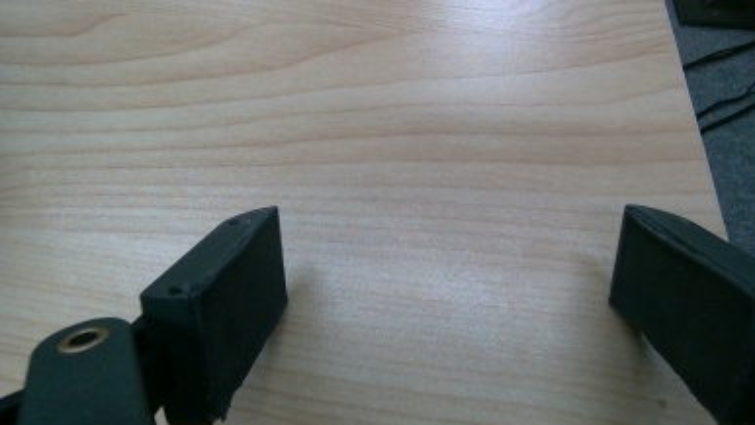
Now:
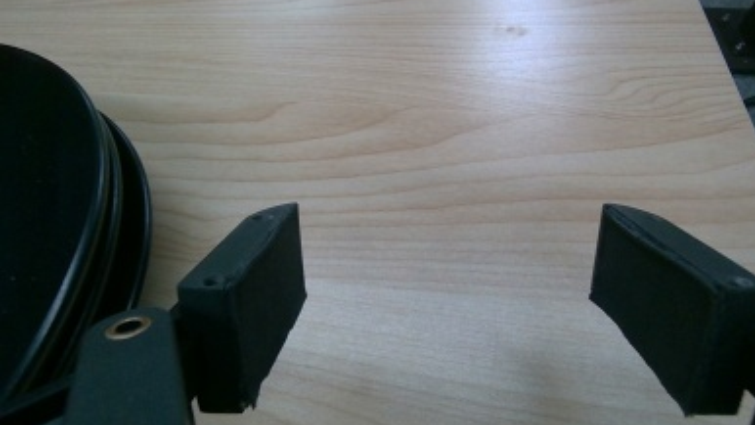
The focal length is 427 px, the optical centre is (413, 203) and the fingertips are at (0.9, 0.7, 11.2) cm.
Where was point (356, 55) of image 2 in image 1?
out of view
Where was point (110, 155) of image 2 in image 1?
out of view
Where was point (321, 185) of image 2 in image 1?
[137, 116]
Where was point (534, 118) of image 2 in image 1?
[418, 36]
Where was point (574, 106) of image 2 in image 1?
[467, 23]
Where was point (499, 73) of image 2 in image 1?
out of view
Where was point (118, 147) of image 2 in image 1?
out of view
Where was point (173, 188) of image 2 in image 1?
out of view
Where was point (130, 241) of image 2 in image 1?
out of view
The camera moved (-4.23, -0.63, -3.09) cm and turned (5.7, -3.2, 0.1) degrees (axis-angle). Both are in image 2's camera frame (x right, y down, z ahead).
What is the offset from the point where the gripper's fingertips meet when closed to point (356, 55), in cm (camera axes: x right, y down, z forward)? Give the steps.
Same point in image 1: out of view, so can't triangulate
Depth by eye ≈ 21.6 cm
Right of the camera = (x - centre x) × depth / focal length = (356 - 413) × 21.6 / 427 = -2.9 cm
Down from the camera = (y - centre y) × depth / focal length = (55 - 203) × 21.6 / 427 = -7.5 cm
Offset = (right, down, depth) - fingertips = (-2.9, -7.5, 21.6) - (0.9, 0.7, 11.2) = (-3.8, -8.2, 10.4) cm
Between the fingers? no
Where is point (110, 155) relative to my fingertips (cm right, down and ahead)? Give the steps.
Same point in image 1: out of view, so can't triangulate
Depth by eye ≈ 12.2 cm
Right of the camera = (x - centre x) × depth / focal length = (110 - 413) × 12.2 / 427 = -8.7 cm
Down from the camera = (y - centre y) × depth / focal length = (155 - 203) × 12.2 / 427 = -1.4 cm
Offset = (right, down, depth) - fingertips = (-8.7, -1.4, 12.2) - (0.9, 0.7, 11.2) = (-9.6, -2.1, 1.0) cm
Between the fingers? no
